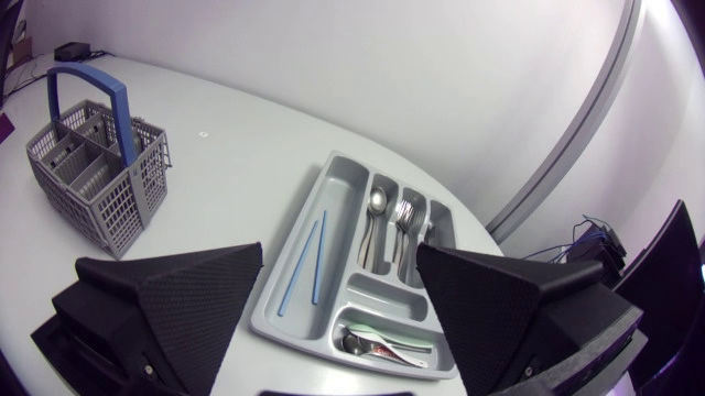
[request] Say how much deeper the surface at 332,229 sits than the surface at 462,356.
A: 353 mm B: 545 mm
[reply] A
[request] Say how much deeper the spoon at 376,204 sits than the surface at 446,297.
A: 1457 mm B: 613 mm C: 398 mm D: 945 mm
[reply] C
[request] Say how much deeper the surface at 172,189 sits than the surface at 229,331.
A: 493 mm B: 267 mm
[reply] B
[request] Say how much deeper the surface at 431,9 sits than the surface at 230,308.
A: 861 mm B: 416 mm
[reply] B
